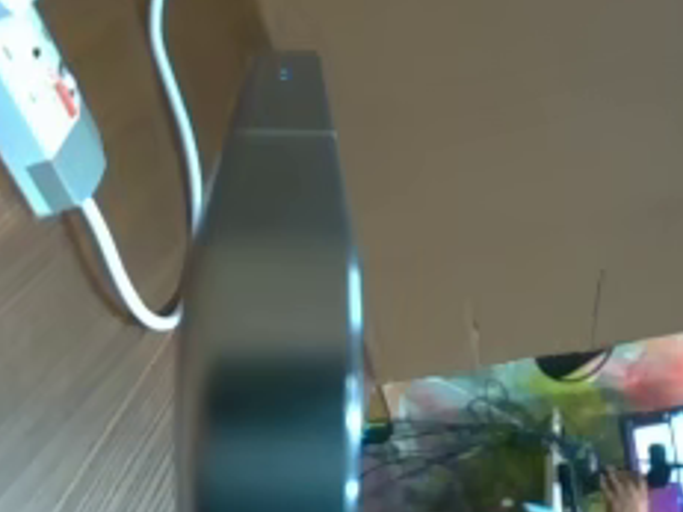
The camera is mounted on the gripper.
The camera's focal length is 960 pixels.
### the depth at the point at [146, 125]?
Approx. 597 mm

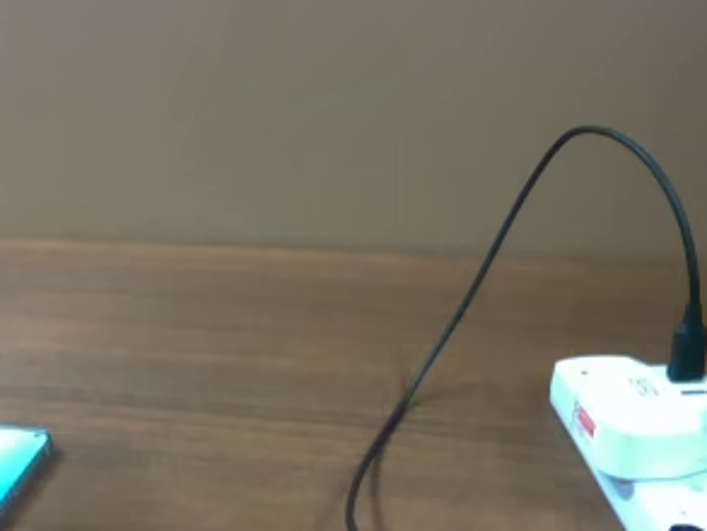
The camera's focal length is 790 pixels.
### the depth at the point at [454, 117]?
Approx. 604 mm

